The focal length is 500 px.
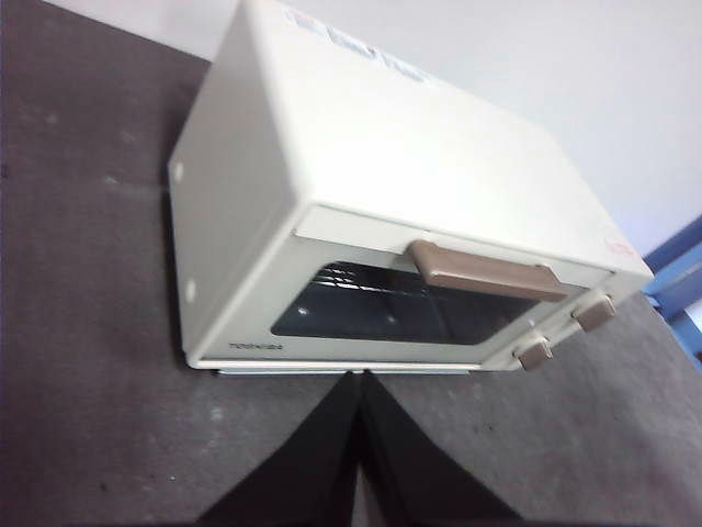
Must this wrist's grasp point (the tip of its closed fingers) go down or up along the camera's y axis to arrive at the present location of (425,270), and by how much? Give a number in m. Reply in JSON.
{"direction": "up", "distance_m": 0.026}

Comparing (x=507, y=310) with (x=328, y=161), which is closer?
(x=328, y=161)

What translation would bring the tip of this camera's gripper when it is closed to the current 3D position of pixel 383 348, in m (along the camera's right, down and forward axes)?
(0.019, 0.042, 0.299)

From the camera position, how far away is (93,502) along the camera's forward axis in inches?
11.45

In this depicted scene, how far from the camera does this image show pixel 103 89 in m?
0.518

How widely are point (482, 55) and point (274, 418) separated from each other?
1.989ft

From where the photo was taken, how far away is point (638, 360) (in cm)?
81.2

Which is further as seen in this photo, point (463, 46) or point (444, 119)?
point (463, 46)

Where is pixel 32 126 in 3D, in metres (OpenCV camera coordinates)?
(-0.286, -0.120, 0.438)

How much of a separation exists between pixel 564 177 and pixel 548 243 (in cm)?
14.9

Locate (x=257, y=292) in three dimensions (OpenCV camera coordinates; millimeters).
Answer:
(-61, 17, 297)

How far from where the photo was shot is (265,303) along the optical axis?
12.18 inches

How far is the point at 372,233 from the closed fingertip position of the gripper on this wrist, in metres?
0.161

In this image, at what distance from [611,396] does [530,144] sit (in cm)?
40.5

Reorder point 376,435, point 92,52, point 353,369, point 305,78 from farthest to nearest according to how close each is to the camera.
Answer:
point 92,52 → point 353,369 → point 305,78 → point 376,435

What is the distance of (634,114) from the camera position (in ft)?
3.085

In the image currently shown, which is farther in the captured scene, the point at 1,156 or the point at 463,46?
the point at 463,46

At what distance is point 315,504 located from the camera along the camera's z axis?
2.90 inches

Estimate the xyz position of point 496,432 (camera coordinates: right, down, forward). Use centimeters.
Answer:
(14.2, 17.4, 51.9)

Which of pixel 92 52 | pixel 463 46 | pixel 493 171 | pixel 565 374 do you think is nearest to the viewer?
pixel 493 171

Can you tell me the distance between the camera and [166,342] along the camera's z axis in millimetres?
379

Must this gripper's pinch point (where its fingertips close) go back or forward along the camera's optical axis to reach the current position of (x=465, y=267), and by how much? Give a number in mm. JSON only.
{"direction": "forward", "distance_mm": 177}

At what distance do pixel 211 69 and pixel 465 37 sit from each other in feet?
1.486

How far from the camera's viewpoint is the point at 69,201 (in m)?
0.410

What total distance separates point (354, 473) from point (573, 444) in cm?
55.7

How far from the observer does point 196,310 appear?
34.0 cm

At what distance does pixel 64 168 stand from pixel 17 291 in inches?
5.28
